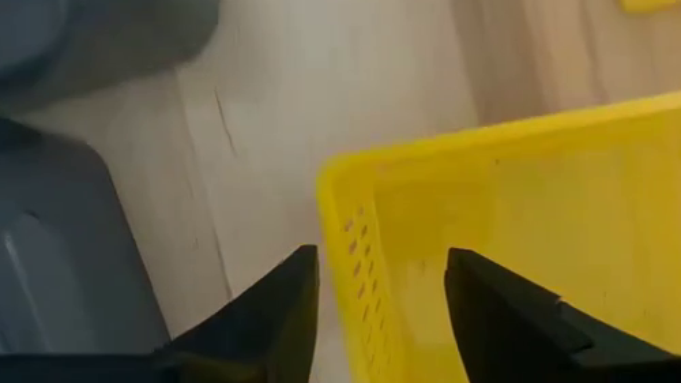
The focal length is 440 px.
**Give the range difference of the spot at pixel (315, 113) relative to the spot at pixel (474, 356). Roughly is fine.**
approx. 85 mm

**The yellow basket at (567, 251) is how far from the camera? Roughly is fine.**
approx. 176 mm

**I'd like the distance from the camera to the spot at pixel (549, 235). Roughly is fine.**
approx. 175 mm

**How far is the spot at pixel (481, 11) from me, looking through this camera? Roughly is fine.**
approx. 170 mm

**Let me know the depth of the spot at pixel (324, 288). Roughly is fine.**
approx. 179 mm

